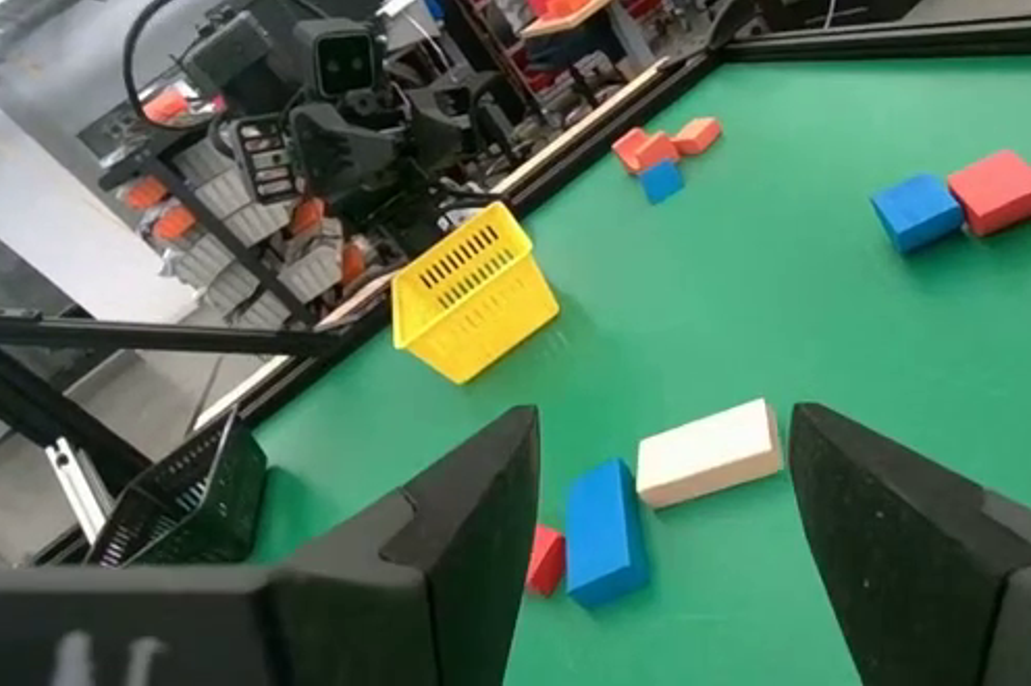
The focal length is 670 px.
**Question:** Along the viewing direction, how far away is the blue block located at (x=605, y=541)?
**Answer:** 27.3 centimeters

**Question:** Please work out how wide the blue block located at (x=605, y=541) is.
**Answer:** 3.3 centimeters

**Question:** how far away is the blue block located at (x=605, y=541) from the red block located at (x=1002, y=194)
**Answer:** 22.3 centimeters

**Question:** the depth at the red block located at (x=1002, y=194)?
**Answer:** 28.6 centimeters

